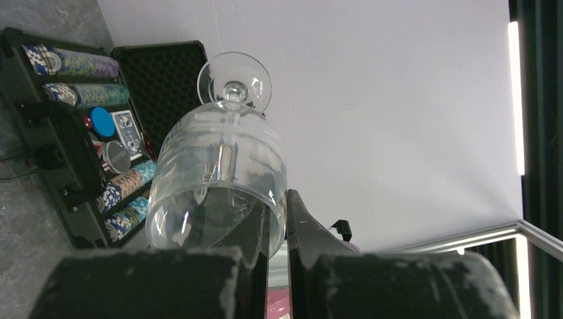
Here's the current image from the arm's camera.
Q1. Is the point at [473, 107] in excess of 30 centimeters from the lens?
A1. yes

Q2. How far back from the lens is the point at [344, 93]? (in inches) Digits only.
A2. 28.8

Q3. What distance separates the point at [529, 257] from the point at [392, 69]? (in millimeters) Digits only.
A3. 2668

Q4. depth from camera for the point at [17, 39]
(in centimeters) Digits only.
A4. 36.1

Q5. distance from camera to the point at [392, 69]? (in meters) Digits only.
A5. 0.713

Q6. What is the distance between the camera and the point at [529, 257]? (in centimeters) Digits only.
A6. 239.7

